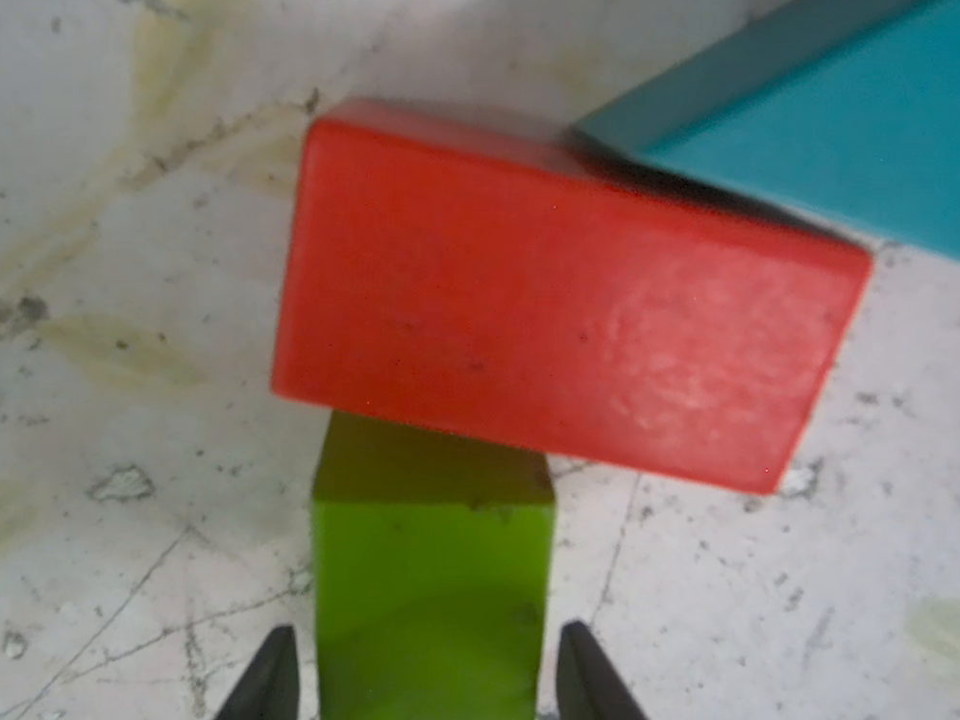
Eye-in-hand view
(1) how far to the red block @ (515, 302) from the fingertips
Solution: It measures 2.3 inches.
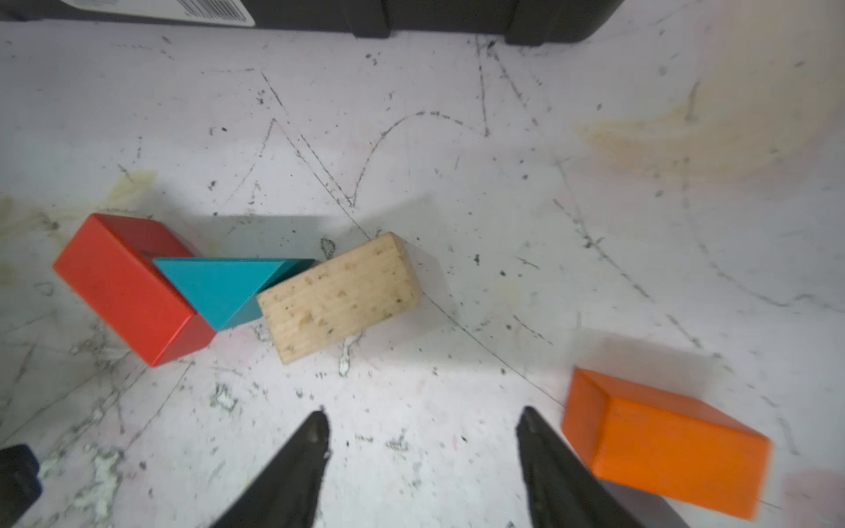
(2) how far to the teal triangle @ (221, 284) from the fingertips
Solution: It measures 3.6 inches.
